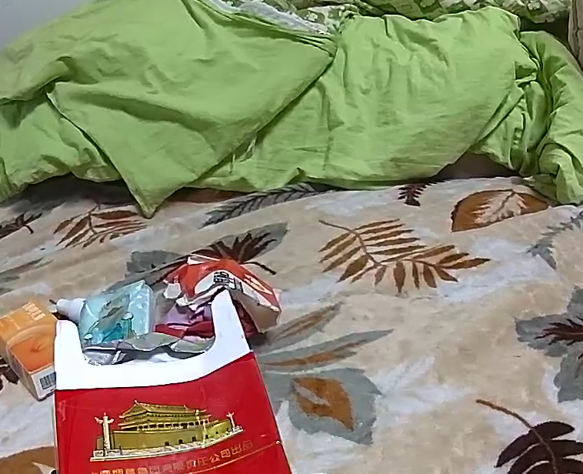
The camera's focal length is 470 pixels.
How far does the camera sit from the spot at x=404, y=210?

Depth: 52.8 cm.

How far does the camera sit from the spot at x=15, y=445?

Depth: 23.5 cm.

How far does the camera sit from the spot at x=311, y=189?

Depth: 60.3 cm.

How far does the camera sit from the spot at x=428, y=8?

Depth: 71.4 cm.

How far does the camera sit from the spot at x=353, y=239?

Depth: 46.8 cm.

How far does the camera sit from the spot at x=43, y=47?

Depth: 61.2 cm.

